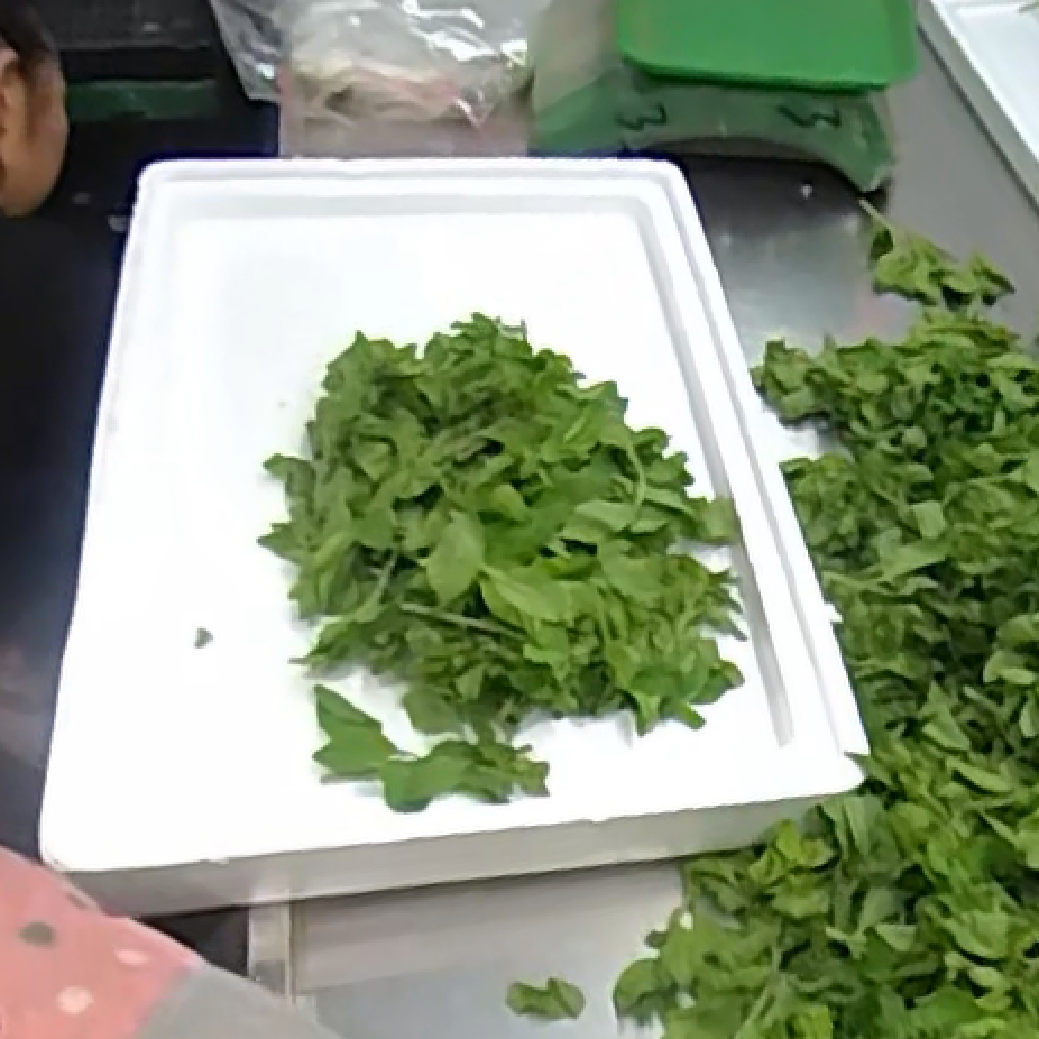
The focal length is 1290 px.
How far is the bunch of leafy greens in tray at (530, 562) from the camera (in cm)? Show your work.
Edge pixels: (499, 318), (499, 802)
True size ≈ 25.3 cm
Size in the image = 802 − 318 = 484 px
Distance = focal length × true size ÷ size in the image = 1290 × 25.3 ÷ 484 = 67.4 cm
